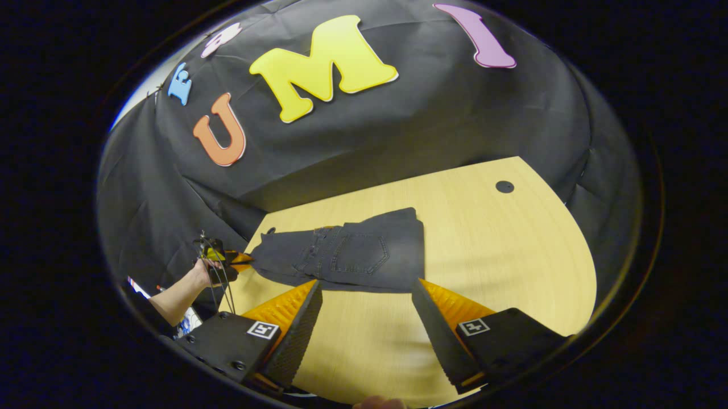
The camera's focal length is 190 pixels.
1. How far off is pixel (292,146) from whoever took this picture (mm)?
Roughly 562 mm.
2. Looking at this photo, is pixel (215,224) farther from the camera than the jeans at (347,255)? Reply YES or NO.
YES
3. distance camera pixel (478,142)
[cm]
Estimated at 45.8 cm.
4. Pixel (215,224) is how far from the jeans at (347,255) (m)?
Around 0.895 m.
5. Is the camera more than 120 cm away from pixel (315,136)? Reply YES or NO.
NO
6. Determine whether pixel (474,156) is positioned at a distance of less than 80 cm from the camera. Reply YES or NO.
YES
